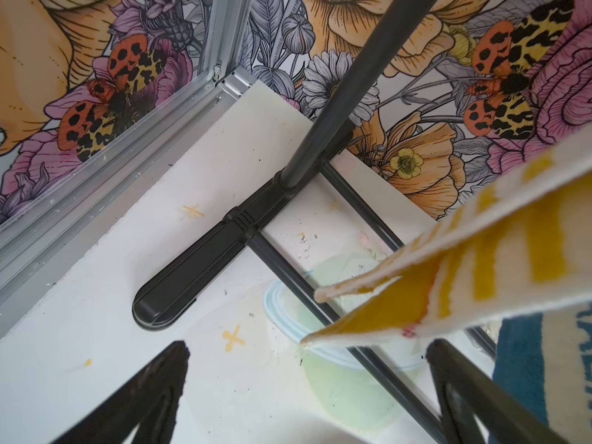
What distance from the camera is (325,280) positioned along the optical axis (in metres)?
0.326

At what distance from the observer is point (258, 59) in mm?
412

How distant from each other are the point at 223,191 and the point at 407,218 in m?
0.325

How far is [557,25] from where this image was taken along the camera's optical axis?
24.0 cm

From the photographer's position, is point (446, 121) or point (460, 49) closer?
point (460, 49)

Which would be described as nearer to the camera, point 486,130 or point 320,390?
point 320,390

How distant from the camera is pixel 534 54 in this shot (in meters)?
0.263

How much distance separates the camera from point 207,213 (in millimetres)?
296

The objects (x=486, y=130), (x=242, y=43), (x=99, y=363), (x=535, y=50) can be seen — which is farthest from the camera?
(x=242, y=43)

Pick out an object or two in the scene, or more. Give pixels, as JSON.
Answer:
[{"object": "striped towel", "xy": [502, 231]}]

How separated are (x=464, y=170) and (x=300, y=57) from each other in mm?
317

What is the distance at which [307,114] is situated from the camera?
44.6cm

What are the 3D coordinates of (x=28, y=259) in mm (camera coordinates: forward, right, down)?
(231, -229, 30)

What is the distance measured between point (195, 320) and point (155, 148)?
202mm

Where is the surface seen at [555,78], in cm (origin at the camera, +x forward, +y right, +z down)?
(27.1, 30.8, -16.0)

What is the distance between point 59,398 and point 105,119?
0.821ft

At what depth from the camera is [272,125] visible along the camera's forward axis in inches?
15.20

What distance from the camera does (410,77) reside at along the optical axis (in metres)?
0.336
